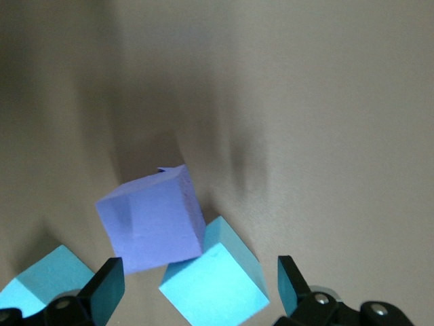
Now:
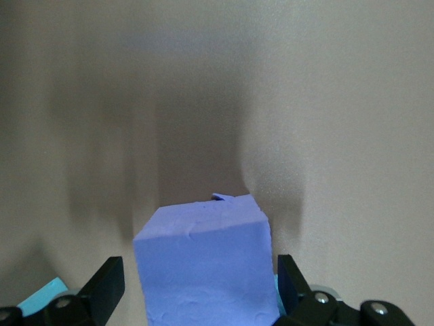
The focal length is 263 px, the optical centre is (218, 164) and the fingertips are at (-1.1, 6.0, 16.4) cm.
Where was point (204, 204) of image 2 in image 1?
[151, 176]
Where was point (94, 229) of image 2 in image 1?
[80, 206]
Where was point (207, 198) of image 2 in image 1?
[155, 172]
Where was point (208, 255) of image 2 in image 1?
[143, 204]
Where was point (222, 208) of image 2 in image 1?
[160, 176]
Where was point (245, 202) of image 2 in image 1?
[176, 169]
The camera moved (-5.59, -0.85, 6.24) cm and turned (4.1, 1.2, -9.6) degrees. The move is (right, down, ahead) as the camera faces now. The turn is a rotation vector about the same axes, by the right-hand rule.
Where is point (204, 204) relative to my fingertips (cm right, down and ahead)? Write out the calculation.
In image 1: (151, 176)
Lens distortion: small
Corrected for the turn = (151, 176) rotated by (-4.1, -1.2, 9.6) degrees = (142, 183)
Disparity in x = 142 - 204 = -62 px
Pixels from centre = 142 - 218 = -76 px
Depth = (focal length × move right - pixels from centre × move ahead) / disparity = (263 × (-5.59) - (-76) × 6.24) / (-62) = (-1470.17 - (-474.24)) / (-62) = -995.93 / (-62) = 16.1 cm
Right of the camera = (x - centre x) × depth / focal length = (204 - 218) × 16.1 / 263 = -0.9 cm
Down from the camera = (y - centre y) × depth / focal length = (204 - 164) × 16.1 / 263 = 2.4 cm
From the fingertips = (right, down, depth) - fingertips = (-0.9, 2.4, 16.1) - (-1.1, 6.0, 16.4) = (0.2, -3.6, -0.3) cm
Between the fingers? no
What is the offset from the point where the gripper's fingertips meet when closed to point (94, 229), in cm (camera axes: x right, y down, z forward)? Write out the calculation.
In image 1: (80, 206)
Lens distortion: small
Corrected for the turn = (80, 206) rotated by (-4.1, -1.2, 9.6) degrees = (65, 201)
Disparity in x = 65 - 94 = -29 px
Pixels from centre = 65 - 218 = -153 px
Depth = (focal length × move right - pixels from centre × move ahead) / disparity = (263 × (-5.59) - (-153) × 6.24) / (-29) = (-1470.17 - (-954.72)) / (-29) = -515.45 / (-29) = 17.8 cm
Right of the camera = (x - centre x) × depth / focal length = (94 - 218) × 17.8 / 263 = -8.4 cm
Down from the camera = (y - centre y) × depth / focal length = (229 - 164) × 17.8 / 263 = 4.4 cm
From the fingertips = (right, down, depth) - fingertips = (-8.4, 4.4, 17.8) - (-1.1, 6.0, 16.4) = (-7.3, -1.6, 1.4) cm
Between the fingers? no
